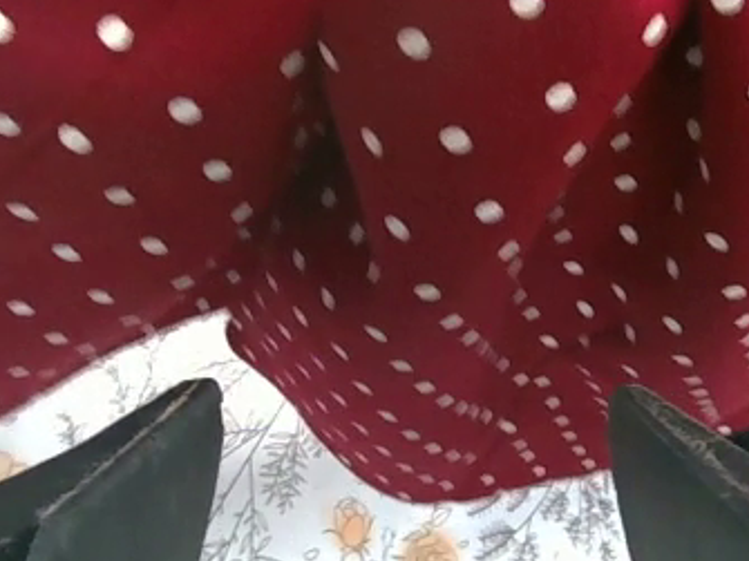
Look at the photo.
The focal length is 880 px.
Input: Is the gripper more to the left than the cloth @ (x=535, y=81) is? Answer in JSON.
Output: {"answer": true}
